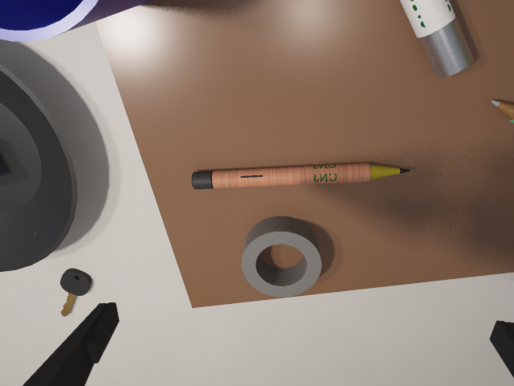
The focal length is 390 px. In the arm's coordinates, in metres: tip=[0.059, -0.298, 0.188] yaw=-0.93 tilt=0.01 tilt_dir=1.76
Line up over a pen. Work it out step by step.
Pen: pixel (291, 175)
Spot straight below the gripper: (291, 161)
Error right in the picture ≈ 0.000 m
Error up in the picture ≈ -0.005 m
Picture right, in the arm's axes = (cos(yaw), sin(yaw)) = (cos(-0.93), sin(-0.93)) = (0.598, -0.802)
Picture up, in the arm's axes = (-sin(yaw), cos(yaw)) = (0.802, 0.598)
Move = error right × picture right + error up × picture up = 0.000 × (0.598, -0.802) + (-0.005) × (0.802, 0.598) = (-0.004, -0.003) m
Goal = tip + move = (0.059, -0.298) + (-0.004, -0.003) = (0.055, -0.301) m
Distance to move = √((-0.004)² + (-0.003)²) = 0.005 m
Lined up before the move (within 0.02 m)? 0.005 < 0.02, so yes
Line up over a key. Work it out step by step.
Key: pixel (74, 287)
Spot straight below the gripper: (291, 161)
Error right in the picture ≈ -0.152 m
Error up in the picture ≈ -0.101 m
Picture right, in the arm's axes = (cos(yaw), sin(yaw)) = (cos(-0.93), sin(-0.93)) = (0.598, -0.802)
Picture up, in the arm's axes = (-sin(yaw), cos(yaw)) = (0.802, 0.598)
Move = error right × picture right + error up × picture up = -0.152 × (0.598, -0.802) + (-0.101) × (0.802, 0.598) = (-0.172, 0.062) m
Goal = tip + move = (0.059, -0.298) + (-0.172, 0.062) = (-0.113, -0.236) m
Distance to move = √((-0.172)² + 0.062²) = 0.183 m
Lined up before the move (within 0.02 m)? 0.183 ≥ 0.02, so no
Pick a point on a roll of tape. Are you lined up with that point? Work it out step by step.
Roll of tape: pixel (282, 277)
Spot straight below the gripper: (291, 161)
Error right in the picture ≈ -0.002 m
Error up in the picture ≈ -0.078 m
Picture right, in the arm's axes = (cos(yaw), sin(yaw)) = (cos(-0.93), sin(-0.93)) = (0.598, -0.802)
Picture up, in the arm's axes = (-sin(yaw), cos(yaw)) = (0.802, 0.598)
Move = error right × picture right + error up × picture up = -0.002 × (0.598, -0.802) + (-0.078) × (0.802, 0.598) = (-0.064, -0.045) m
Goal = tip + move = (0.059, -0.298) + (-0.064, -0.045) = (-0.005, -0.343) m
Distance to move = √((-0.064)² + (-0.045)²) = 0.078 m
Lined up (within 0.02 m)? 0.078 ≥ 0.02, so no
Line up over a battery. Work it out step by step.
Battery: pixel (438, 35)
Spot straight below the gripper: (291, 161)
Error right in the picture ≈ 0.064 m
Error up in the picture ≈ 0.072 m
Picture right, in the arm's axes = (cos(yaw), sin(yaw)) = (cos(-0.93), sin(-0.93)) = (0.598, -0.802)
Picture up, in the arm's axes = (-sin(yaw), cos(yaw)) = (0.802, 0.598)
Move = error right × picture right + error up × picture up = 0.064 × (0.598, -0.802) + 0.072 × (0.802, 0.598) = (0.096, -0.008) m
Goal = tip + move = (0.059, -0.298) + (0.096, -0.008) = (0.155, -0.306) m
Distance to move = √(0.096² + (-0.008)²) = 0.096 m
Lined up before the move (within 0.02 m)? 0.096 ≥ 0.02, so no
